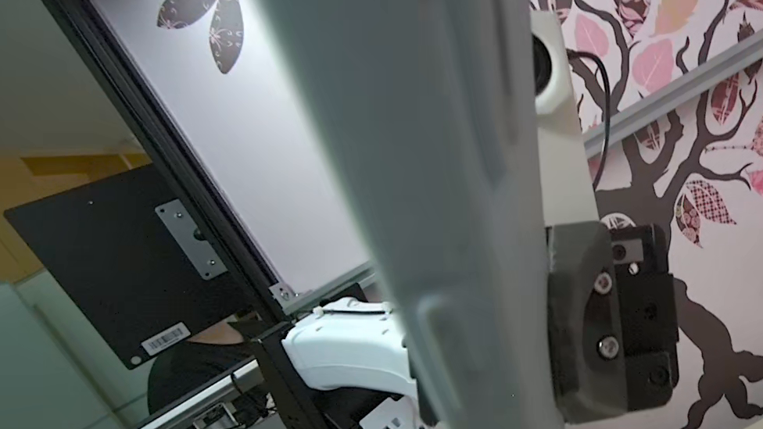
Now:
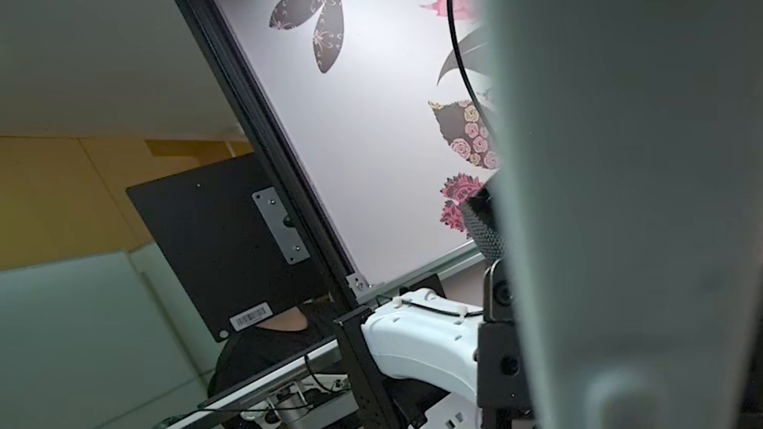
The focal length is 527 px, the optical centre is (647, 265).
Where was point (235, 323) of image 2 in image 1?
[148, 347]
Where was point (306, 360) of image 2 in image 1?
[232, 379]
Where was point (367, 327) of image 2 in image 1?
[288, 342]
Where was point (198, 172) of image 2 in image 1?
[88, 188]
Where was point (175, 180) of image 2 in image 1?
[62, 198]
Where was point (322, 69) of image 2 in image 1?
[222, 70]
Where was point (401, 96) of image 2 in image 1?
hidden
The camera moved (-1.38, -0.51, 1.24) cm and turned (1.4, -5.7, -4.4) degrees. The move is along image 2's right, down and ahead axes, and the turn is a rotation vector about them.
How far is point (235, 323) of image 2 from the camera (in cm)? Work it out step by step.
Same point in image 1: (148, 347)
Lens distortion: small
With the camera's turn undone = (148, 347) rotated by (-1.4, 5.7, 4.4) degrees = (233, 319)
Disparity in y = 319 − 323 = -4 px, too small to triangulate
Depth by eye ≈ 77.5 cm
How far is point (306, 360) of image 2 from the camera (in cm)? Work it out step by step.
Same point in image 1: (232, 379)
Lens distortion: small
With the camera's turn undone = (232, 379) rotated by (-1.4, 5.7, 4.4) degrees = (302, 356)
Disparity in x = 302 − 306 = -4 px, too small to triangulate
Depth by eye ≈ 79.9 cm
